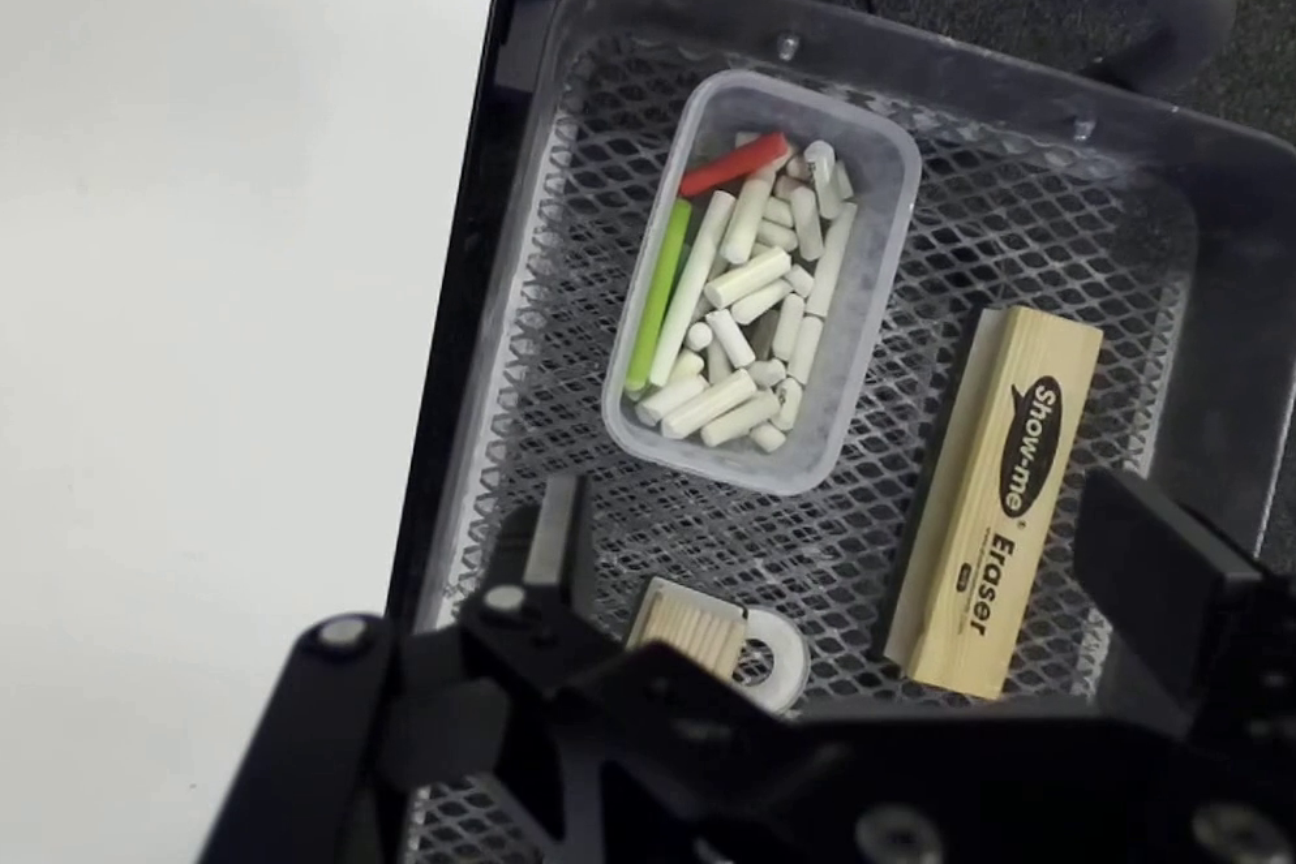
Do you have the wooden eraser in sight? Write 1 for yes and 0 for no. 1
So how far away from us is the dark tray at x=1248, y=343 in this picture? About 35.0 centimeters
